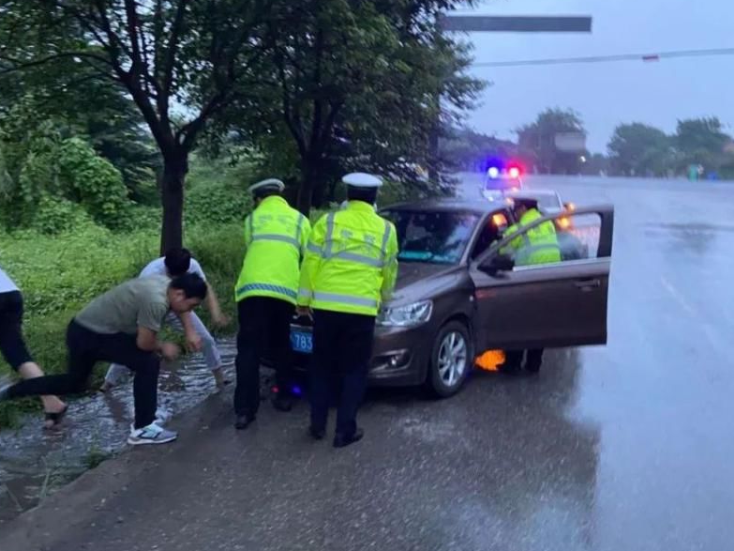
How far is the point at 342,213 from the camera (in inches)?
256

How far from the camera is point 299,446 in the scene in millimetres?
6518

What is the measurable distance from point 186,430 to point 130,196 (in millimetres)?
16951

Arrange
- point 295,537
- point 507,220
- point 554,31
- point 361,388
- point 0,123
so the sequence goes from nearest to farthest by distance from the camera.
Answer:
point 295,537, point 361,388, point 507,220, point 0,123, point 554,31

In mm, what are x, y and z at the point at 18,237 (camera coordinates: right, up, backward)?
(-6107, 672, -17315)

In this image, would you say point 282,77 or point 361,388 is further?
point 282,77

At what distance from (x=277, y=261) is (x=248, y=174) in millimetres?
17299

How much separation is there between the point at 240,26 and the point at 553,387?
494 centimetres

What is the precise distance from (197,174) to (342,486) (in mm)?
22087

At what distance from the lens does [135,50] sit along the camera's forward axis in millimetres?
9800

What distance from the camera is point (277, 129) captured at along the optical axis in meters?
13.4

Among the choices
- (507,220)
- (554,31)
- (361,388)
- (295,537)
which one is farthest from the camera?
(554,31)

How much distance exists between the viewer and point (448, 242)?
840 cm

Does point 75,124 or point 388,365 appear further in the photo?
point 75,124

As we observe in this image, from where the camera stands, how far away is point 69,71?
405 inches

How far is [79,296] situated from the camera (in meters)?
11.8

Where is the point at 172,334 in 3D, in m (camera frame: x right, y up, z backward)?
(-1.94, -0.59, -9.76)

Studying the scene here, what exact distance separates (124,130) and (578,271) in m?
17.2

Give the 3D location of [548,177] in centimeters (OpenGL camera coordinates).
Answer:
(1246, 668, -6626)

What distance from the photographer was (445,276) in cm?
777

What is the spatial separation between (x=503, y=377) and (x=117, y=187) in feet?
46.5

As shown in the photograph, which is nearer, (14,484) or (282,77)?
(14,484)

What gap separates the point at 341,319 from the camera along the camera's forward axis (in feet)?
21.0
